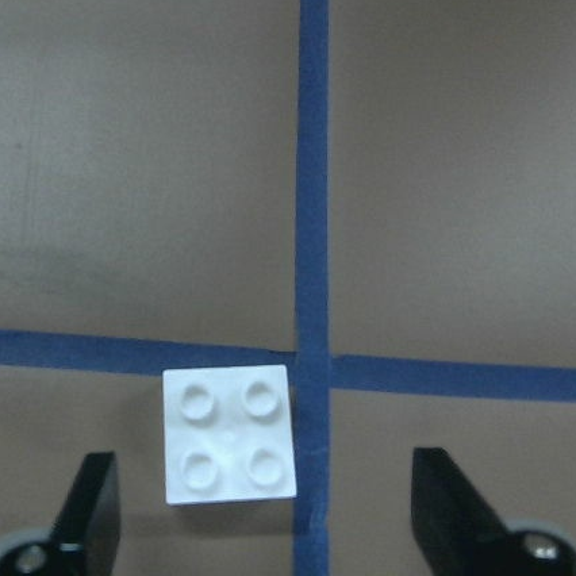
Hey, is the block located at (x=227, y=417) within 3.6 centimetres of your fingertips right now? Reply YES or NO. YES
